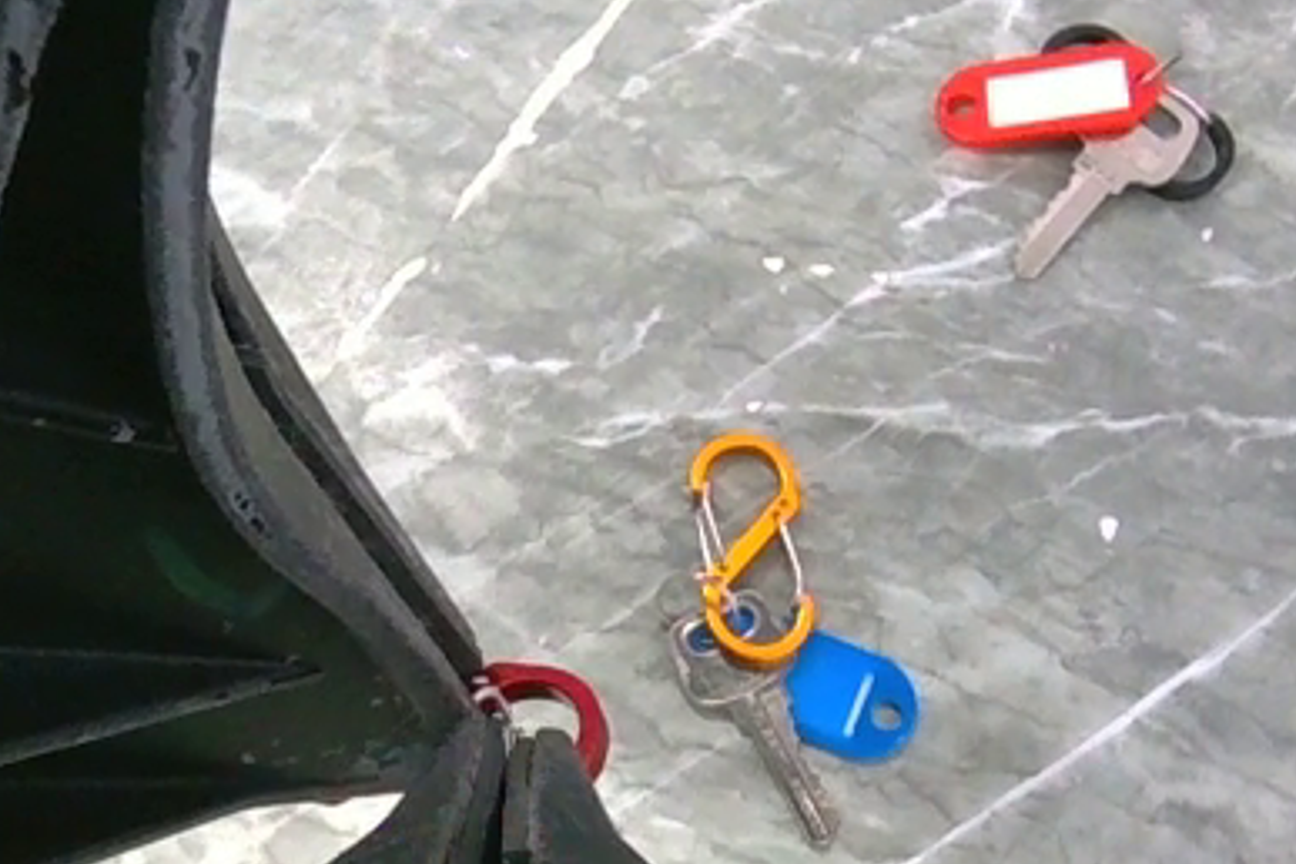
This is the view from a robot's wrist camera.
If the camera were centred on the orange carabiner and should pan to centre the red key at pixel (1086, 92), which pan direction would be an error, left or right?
left

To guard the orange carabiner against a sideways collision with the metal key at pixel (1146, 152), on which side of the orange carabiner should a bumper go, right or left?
right

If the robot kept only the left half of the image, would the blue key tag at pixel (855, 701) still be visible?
no

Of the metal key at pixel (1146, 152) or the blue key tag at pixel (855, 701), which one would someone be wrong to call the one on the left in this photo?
the metal key

